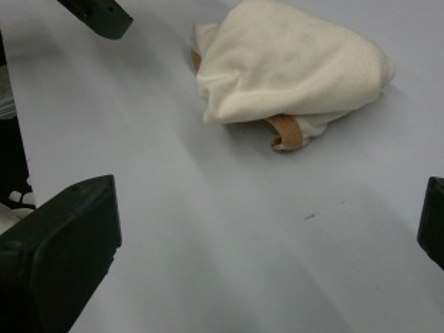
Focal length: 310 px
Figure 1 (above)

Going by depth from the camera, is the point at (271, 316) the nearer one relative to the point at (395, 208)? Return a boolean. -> True
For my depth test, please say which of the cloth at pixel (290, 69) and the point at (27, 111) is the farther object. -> The point at (27, 111)
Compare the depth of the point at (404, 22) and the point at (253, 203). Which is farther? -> The point at (404, 22)
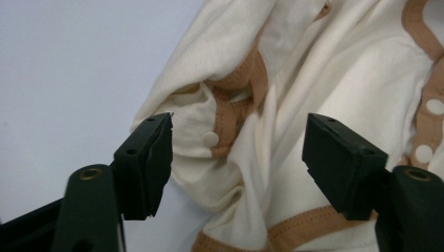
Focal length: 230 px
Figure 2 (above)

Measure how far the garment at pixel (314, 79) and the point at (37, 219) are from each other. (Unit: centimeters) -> 12.5 cm
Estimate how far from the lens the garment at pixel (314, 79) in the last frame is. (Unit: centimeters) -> 12.1 cm
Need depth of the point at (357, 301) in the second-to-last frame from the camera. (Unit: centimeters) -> 12.4 cm
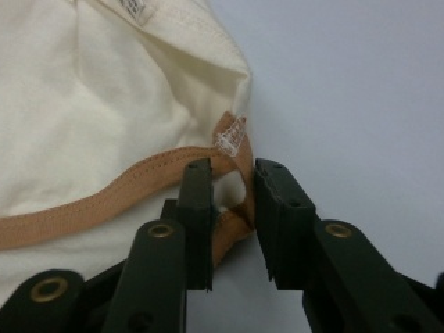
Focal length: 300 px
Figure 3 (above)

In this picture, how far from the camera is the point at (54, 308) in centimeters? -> 5.1 cm
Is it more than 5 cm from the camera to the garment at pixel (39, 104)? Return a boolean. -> True
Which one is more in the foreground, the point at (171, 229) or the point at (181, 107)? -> The point at (171, 229)
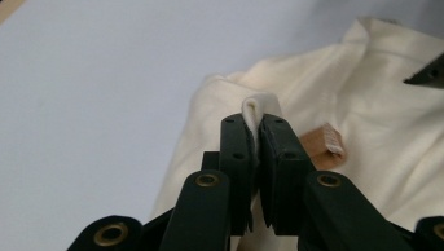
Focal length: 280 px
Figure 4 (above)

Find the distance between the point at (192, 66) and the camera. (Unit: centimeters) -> 20.0 cm
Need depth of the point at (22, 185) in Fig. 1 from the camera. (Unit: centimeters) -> 27.5 cm
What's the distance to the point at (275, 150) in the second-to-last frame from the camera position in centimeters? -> 13.0 cm
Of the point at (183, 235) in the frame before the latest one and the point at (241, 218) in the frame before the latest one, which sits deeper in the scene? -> The point at (241, 218) in the frame before the latest one
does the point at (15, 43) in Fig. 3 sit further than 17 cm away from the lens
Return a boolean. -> False
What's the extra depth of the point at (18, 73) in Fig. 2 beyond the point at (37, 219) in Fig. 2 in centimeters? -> 11.8 cm
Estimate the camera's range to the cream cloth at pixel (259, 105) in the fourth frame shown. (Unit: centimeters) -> 11.0 cm
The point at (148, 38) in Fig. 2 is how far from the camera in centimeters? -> 17.3 cm
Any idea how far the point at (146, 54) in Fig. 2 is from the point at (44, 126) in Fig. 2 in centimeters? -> 8.5 cm
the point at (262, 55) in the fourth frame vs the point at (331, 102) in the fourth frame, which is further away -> The point at (262, 55) in the fourth frame
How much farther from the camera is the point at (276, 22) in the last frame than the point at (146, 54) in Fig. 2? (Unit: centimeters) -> 3.3 cm
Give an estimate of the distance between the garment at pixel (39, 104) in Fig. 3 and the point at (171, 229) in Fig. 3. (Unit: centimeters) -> 7.8 cm
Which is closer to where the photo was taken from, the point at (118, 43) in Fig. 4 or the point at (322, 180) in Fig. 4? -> The point at (322, 180) in Fig. 4
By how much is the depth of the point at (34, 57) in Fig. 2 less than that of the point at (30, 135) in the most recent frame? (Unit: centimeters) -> 3.1 cm
